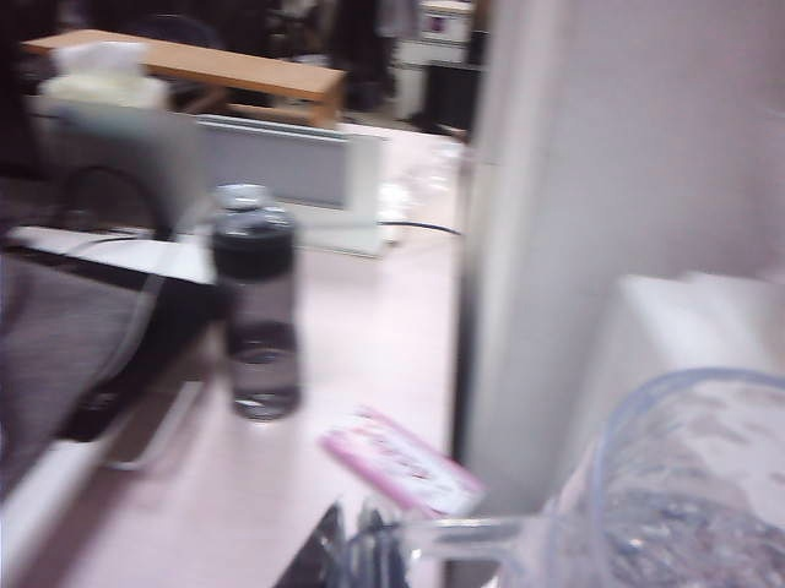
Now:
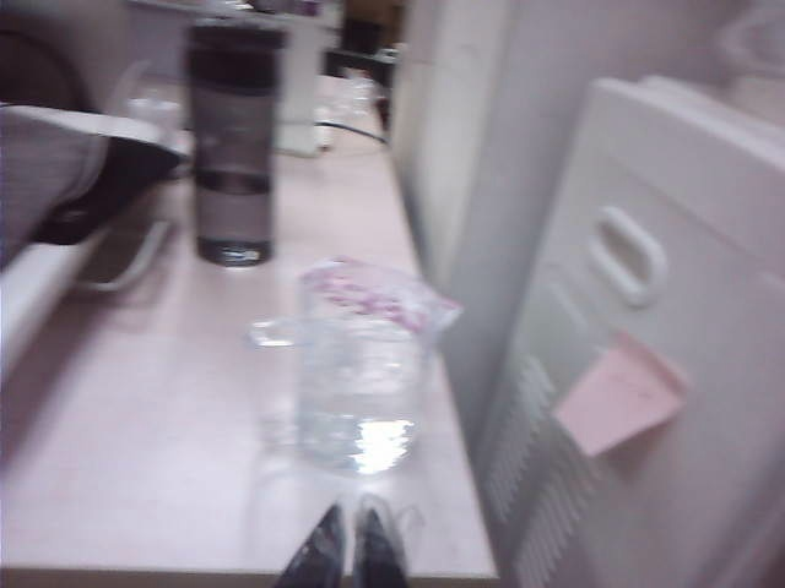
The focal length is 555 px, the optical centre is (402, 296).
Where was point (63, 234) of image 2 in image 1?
[87, 427]
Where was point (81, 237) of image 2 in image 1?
[102, 429]
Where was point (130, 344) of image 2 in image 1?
[141, 530]
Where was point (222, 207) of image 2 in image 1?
[247, 370]
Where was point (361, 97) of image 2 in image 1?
[444, 166]
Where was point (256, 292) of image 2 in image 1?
[274, 457]
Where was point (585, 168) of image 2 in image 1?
[611, 370]
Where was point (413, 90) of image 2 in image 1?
[481, 187]
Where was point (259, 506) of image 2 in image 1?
out of view
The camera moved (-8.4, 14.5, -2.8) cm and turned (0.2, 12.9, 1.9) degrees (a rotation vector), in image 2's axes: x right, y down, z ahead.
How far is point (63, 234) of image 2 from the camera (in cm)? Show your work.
In image 1: (87, 427)
Lens distortion: small
Without the rotation = (87, 427) rotated by (-0.2, -12.9, -1.9) degrees = (-101, 467)
Disparity in y = 467 - 234 = 233 px
Pixels from centre = 467 - 296 = 171 px
Depth = (focal length * move down - pixels from centre * move ahead) / disparity = (555 * 14.5 - 171 * (-2.8)) / 233 = (8047.5 - (-478.8)) / 233 = 8526.3 / 233 = 36.6 cm
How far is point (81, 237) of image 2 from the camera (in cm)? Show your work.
In image 1: (102, 429)
Lens distortion: small
Without the rotation = (102, 429) rotated by (-0.2, -12.9, -1.9) degrees = (-80, 468)
Disparity in y = 468 - 237 = 231 px
Pixels from centre = 468 - 296 = 172 px
Depth = (focal length * move down - pixels from centre * move ahead) / disparity = (555 * 14.5 - 172 * (-2.8)) / 231 = (8047.5 - (-481.6)) / 231 = 8529.1 / 231 = 36.9 cm
